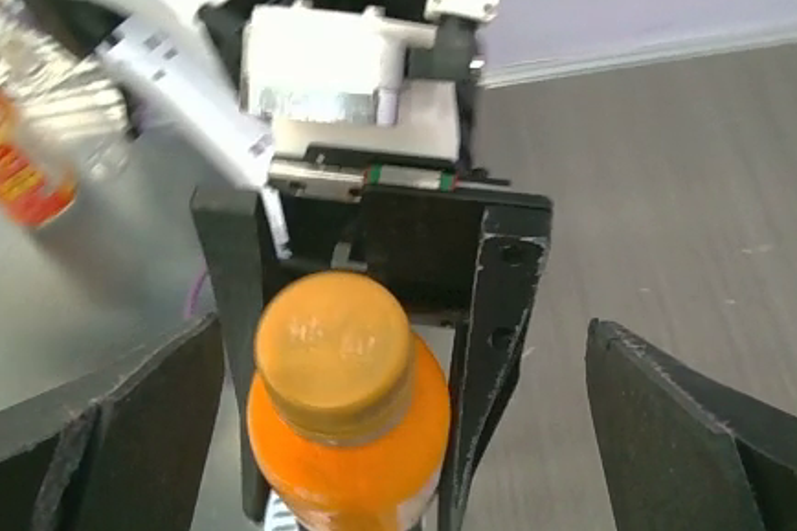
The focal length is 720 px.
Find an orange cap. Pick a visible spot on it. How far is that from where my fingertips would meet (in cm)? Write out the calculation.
Where the fingertips would meet: pixel (400, 330), depth ≈ 14.9 cm
Orange cap: pixel (335, 350), depth ≈ 17.2 cm
Forward = object depth - fingertip depth = 17.2 - 14.9 = 2.3 cm
Right of the fingertips ≈ -1.6 cm
Down from the fingertips ≈ 0.7 cm
Straight-line distance = sqrt(forward^2 + right^2 + down^2) = sqrt(2.3^2 + (-1.6)^2 + 0.7^2) = 2.9 cm
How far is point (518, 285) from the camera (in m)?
0.223
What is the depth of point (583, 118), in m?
0.752
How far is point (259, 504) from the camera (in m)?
0.253
